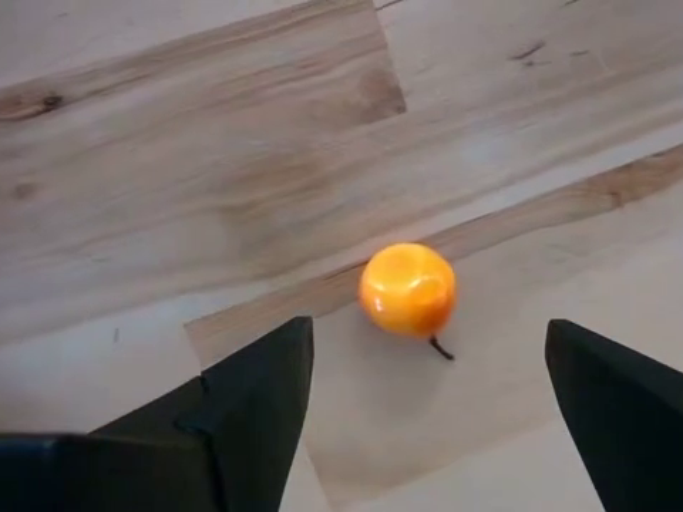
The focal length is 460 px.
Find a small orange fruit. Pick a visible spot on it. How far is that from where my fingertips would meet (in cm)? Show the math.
Where the fingertips would meet: pixel (428, 340), depth ≈ 11.0 cm
Small orange fruit: pixel (406, 292), depth ≈ 14.4 cm
Ahead = object depth - fingertip depth = 14.4 - 11.0 = 3.4 cm
Right of the fingertips ≈ -0.4 cm
Down from the fingertips ≈ -0.9 cm
Distance = √(ahead² + right² + down²) = √(3.4² + (-0.4)² + (-0.9)²) = 3.5 cm
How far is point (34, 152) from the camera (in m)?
0.144
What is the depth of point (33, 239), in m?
0.147
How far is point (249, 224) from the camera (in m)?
0.159
